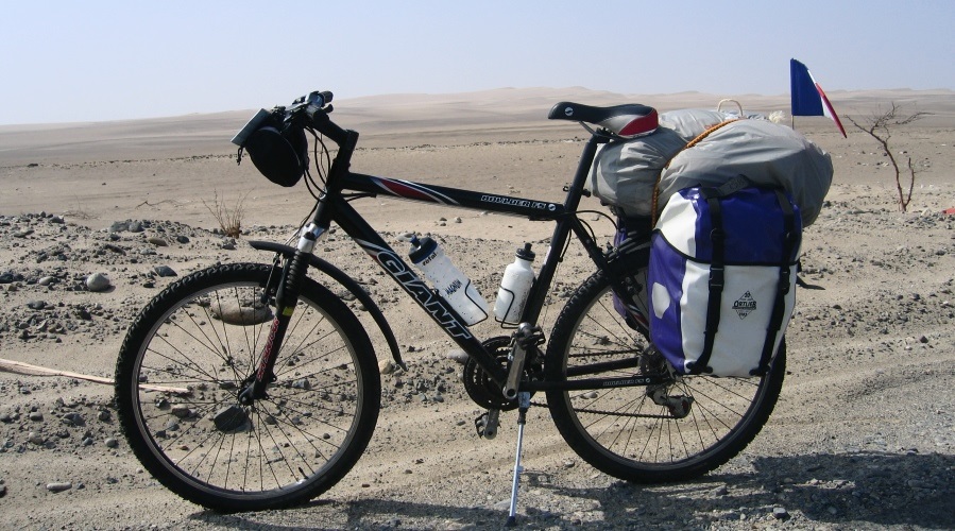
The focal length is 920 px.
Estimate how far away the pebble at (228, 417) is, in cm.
469.1
